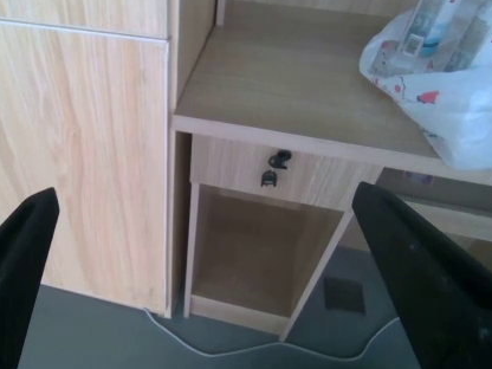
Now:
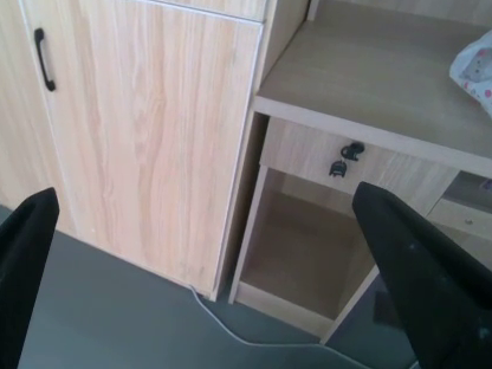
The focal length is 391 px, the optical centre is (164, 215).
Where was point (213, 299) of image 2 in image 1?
[168, 317]
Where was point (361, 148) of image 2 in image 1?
[288, 156]
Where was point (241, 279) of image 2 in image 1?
[193, 293]
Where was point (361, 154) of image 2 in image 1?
[289, 162]
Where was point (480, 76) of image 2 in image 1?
[387, 67]
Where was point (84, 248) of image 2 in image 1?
hidden
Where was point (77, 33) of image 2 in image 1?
out of view
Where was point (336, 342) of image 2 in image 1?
[294, 337]
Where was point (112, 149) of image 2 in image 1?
[33, 184]
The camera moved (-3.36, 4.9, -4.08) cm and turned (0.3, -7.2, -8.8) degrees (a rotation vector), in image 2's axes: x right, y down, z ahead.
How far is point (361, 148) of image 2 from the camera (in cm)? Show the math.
Same point in image 1: (288, 156)
Lens distortion: small
With the camera's turn undone = (288, 156) rotated by (-0.3, 7.2, 8.8) degrees = (352, 180)
Parallax in y = 180 - 148 = 32 px
Pixels from centre = 180 - 215 = -35 px
Depth = (focal length * move down - pixels from centre * move ahead) / parallax = (391 * 4.9 - (-35) * (-4.08)) / 32 = (1915.9 - 142.8) / 32 = 1773.1 / 32 = 55.4 cm
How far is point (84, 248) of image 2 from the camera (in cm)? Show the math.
Same point in image 1: hidden, so can't triangulate
Depth: about 112.1 cm
